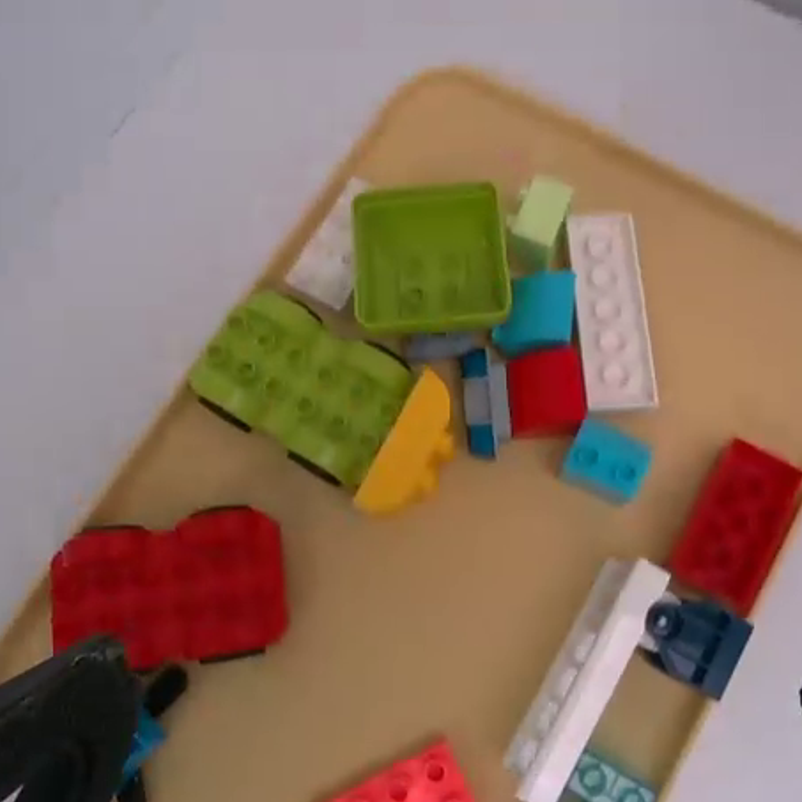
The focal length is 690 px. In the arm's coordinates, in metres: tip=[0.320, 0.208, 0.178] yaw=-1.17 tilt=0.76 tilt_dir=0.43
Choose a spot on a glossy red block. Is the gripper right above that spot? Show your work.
Glossy red block: pixel (742, 512)
Where the gripper would land: (482, 655)
Error right in the image ≈ 0.108 m
Error up in the image ≈ 0.055 m
Image right, in the arm's axes = (cos(yaw), sin(yaw)) = (cos(-1.17), sin(-1.17)) = (0.390, -0.921)
Image up, in the arm's axes = (-sin(yaw), cos(yaw)) = (0.921, 0.390)
Move = error right × image right + error up × image up = 0.108 × (0.390, -0.921) + 0.055 × (0.921, 0.390) = (0.093, -0.078) m
Goal = tip + move = (0.320, 0.208) + (0.093, -0.078) = (0.413, 0.130) m
Distance to move = √(0.093² + (-0.078)²) = 0.121 m
Lined up (within 0.02 m)? 0.121 ≥ 0.02, so no
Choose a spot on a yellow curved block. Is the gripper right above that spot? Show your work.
Yellow curved block: pixel (420, 441)
Where the gripper would land: (482, 655)
Error right in the image ≈ -0.024 m
Error up in the image ≈ 0.084 m
Image right, in the arm's axes = (cos(yaw), sin(yaw)) = (cos(-1.17), sin(-1.17)) = (0.390, -0.921)
Image up, in the arm's axes = (-sin(yaw), cos(yaw)) = (0.921, 0.390)
Move = error right × image right + error up × image up = -0.024 × (0.390, -0.921) + 0.084 × (0.921, 0.390) = (0.068, 0.055) m
Goal = tip + move = (0.320, 0.208) + (0.068, 0.055) = (0.388, 0.263) m
Distance to move = √(0.068² + 0.055²) = 0.087 m
Lined up (within 0.02 m)? 0.087 ≥ 0.02, so no
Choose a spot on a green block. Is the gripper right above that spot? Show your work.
Green block: pixel (432, 268)
Where the gripper would land: (482, 655)
Error right in the image ≈ -0.020 m
Error up in the image ≈ 0.167 m
Image right, in the arm's axes = (cos(yaw), sin(yaw)) = (cos(-1.17), sin(-1.17)) = (0.390, -0.921)
Image up, in the arm's axes = (-sin(yaw), cos(yaw)) = (0.921, 0.390)
Move = error right × image right + error up × image up = -0.020 × (0.390, -0.921) + 0.167 × (0.921, 0.390) = (0.146, 0.084) m
Goal = tip + move = (0.320, 0.208) + (0.146, 0.084) = (0.466, 0.292) m
Distance to move = √(0.146² + 0.084²) = 0.168 m
Lined up (within 0.02 m)? 0.168 ≥ 0.02, so no
